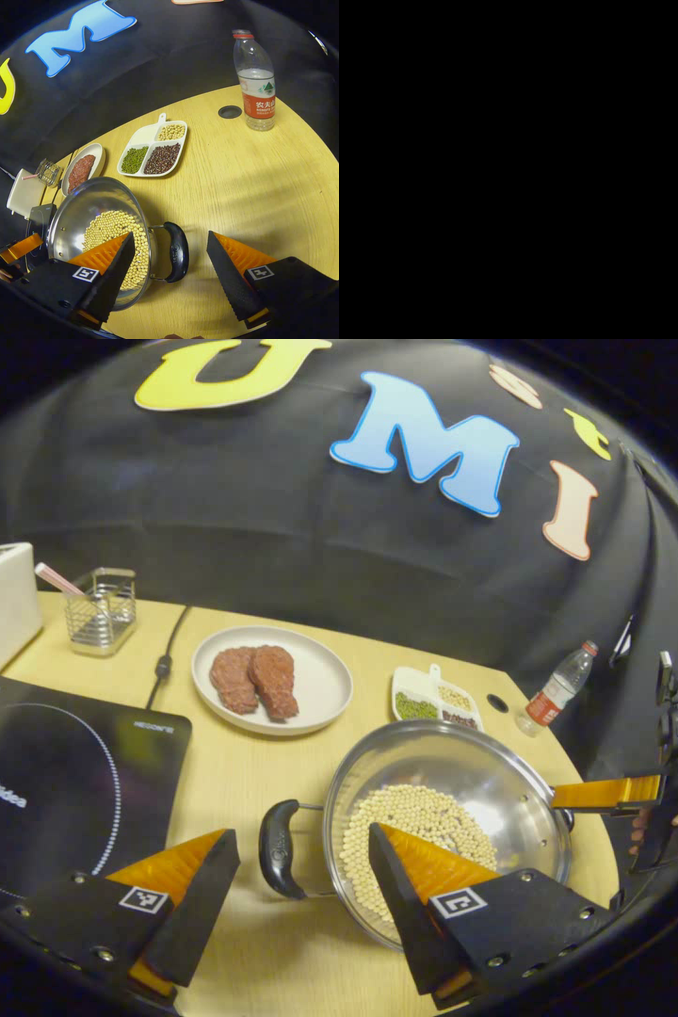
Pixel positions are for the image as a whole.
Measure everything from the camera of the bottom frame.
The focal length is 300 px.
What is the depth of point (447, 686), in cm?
51.4
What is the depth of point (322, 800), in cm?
28.4
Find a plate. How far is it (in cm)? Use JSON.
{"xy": [323, 682], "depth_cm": 42.9}
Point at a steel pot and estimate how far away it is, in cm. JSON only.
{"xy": [486, 780], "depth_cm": 30.1}
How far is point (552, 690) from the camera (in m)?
0.448
